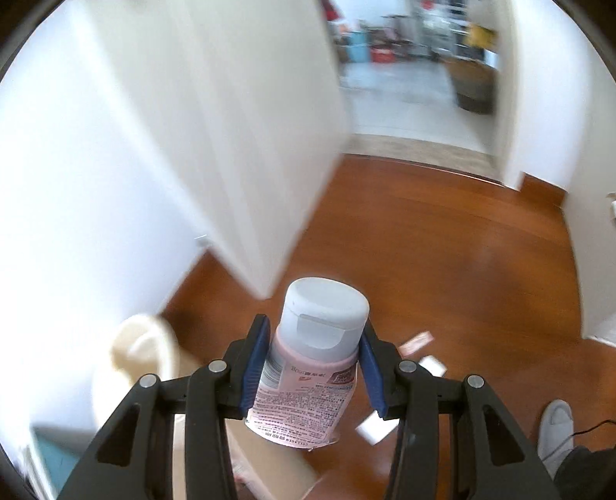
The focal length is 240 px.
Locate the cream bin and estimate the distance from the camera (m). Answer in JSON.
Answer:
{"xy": [146, 347], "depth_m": 0.513}

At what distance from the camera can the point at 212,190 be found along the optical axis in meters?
0.411

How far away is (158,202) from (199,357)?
0.453 meters

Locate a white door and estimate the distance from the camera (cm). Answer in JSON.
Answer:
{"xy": [246, 134], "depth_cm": 46.3}

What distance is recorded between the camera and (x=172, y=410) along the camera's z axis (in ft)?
0.194

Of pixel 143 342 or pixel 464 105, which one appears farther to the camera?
pixel 464 105

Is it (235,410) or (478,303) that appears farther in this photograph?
(478,303)

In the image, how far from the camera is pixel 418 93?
4.853 ft

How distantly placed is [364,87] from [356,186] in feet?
5.253

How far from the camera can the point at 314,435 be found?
0.288 feet

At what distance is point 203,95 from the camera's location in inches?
13.13

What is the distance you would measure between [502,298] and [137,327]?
0.972 metres

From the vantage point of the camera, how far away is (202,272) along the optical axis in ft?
2.412

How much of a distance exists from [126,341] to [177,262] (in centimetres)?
28.7

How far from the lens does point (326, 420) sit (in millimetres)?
90

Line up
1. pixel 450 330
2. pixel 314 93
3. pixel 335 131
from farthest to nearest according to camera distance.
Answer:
pixel 335 131 → pixel 314 93 → pixel 450 330

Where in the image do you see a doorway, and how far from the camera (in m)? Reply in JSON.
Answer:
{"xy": [417, 96], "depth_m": 1.443}

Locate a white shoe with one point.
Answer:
[554, 428]

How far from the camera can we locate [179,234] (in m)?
0.628

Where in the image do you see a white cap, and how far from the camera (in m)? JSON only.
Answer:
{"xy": [324, 316], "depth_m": 0.093}

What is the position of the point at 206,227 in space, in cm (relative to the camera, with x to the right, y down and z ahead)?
(-18.8, -4.3, 41.6)

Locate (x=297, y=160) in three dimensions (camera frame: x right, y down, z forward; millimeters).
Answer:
(-30, -268, 677)
